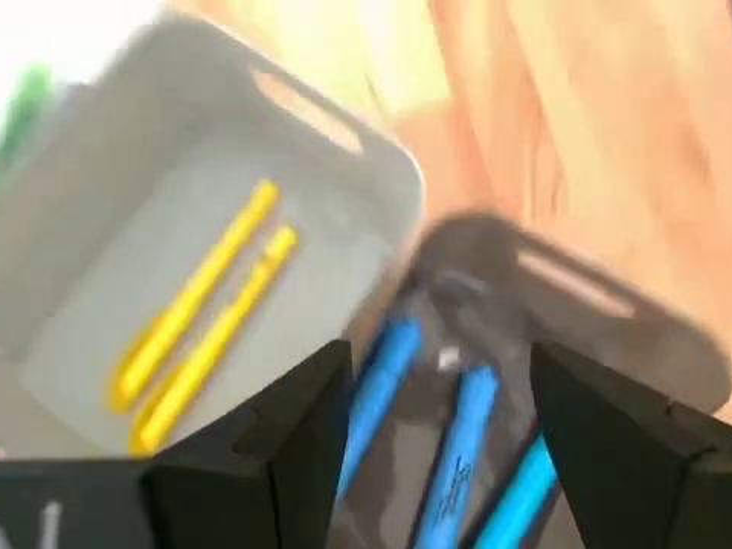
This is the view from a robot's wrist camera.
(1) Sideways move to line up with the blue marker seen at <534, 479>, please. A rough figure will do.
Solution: 6 centimetres to the right
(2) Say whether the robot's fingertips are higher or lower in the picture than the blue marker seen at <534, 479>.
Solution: Higher
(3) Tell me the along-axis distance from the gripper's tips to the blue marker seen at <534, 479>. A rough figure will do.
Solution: Approximately 10 centimetres
